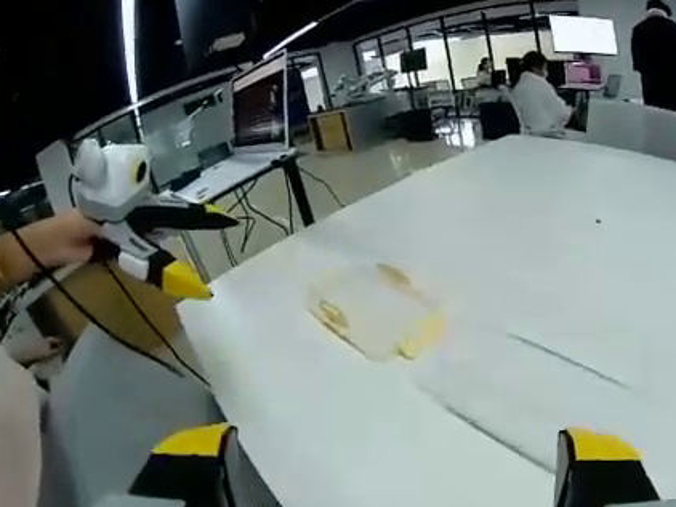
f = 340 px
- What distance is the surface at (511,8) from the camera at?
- 3388 millimetres.
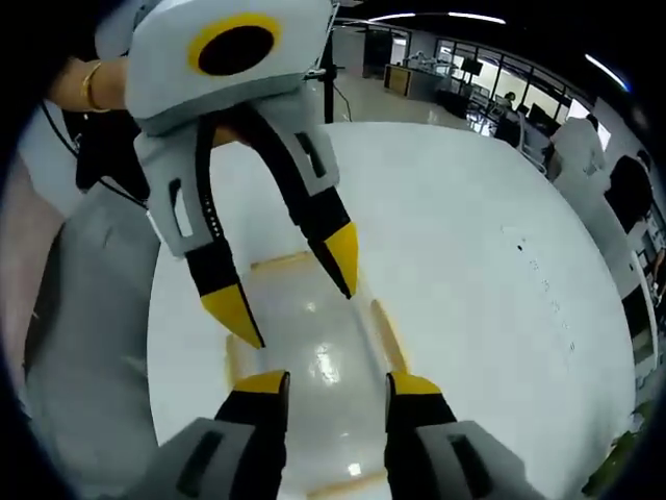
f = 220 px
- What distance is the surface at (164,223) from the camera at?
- 76 millimetres.
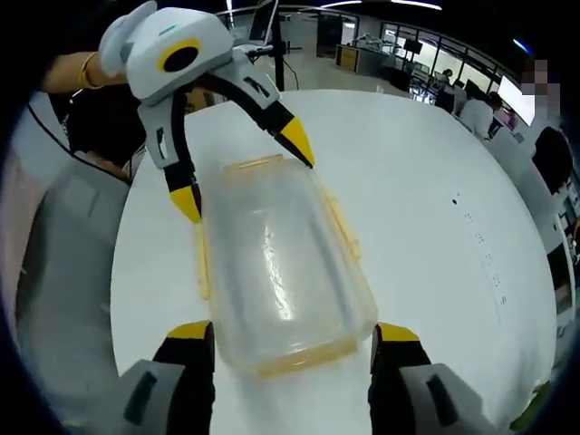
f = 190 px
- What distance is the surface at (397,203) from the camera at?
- 242 millimetres.
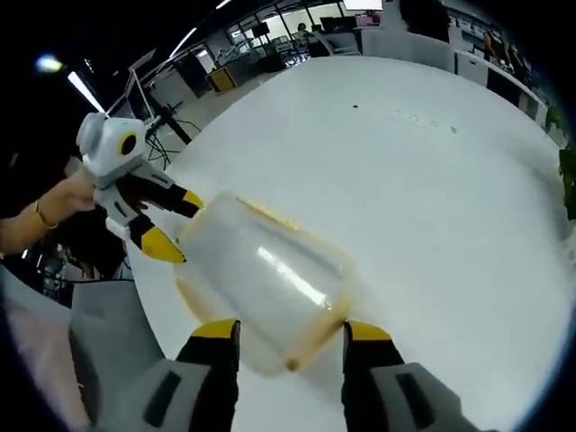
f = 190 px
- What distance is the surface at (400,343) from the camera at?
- 135 millimetres.
